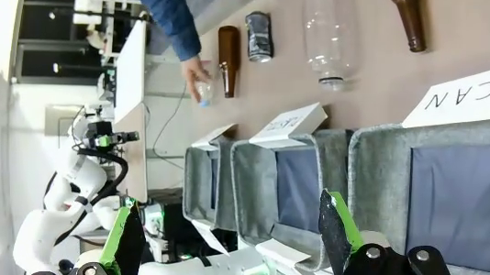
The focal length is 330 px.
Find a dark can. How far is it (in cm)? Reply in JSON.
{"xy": [258, 24], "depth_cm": 73.7}
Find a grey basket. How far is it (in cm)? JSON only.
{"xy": [254, 161], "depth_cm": 71.8}
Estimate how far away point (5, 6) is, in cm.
363.8
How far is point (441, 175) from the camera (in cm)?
36.8
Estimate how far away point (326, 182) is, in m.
0.468
